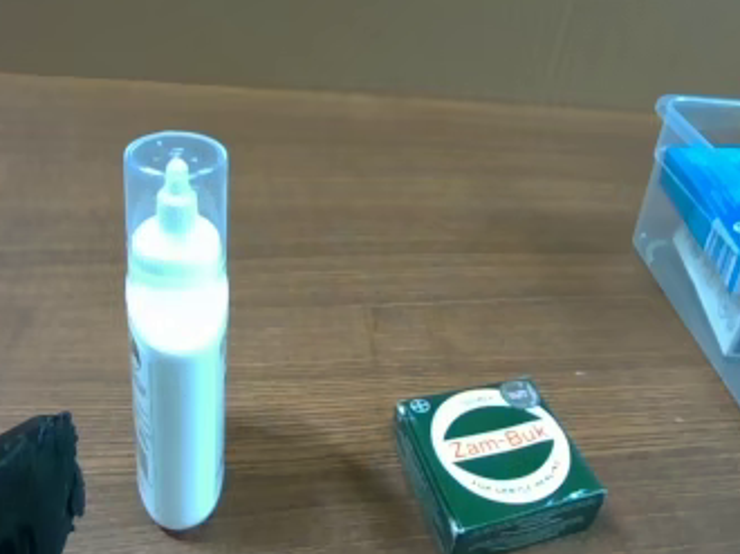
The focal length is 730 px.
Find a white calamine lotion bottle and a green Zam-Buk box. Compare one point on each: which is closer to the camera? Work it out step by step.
White calamine lotion bottle: pixel (176, 160), depth ≈ 20.6 cm
Green Zam-Buk box: pixel (510, 494), depth ≈ 26.7 cm
Depths: 20.6 < 26.7
Closer to the camera: white calamine lotion bottle
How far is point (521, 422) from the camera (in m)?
0.296
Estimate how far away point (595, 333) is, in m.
0.393
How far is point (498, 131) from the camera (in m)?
0.600
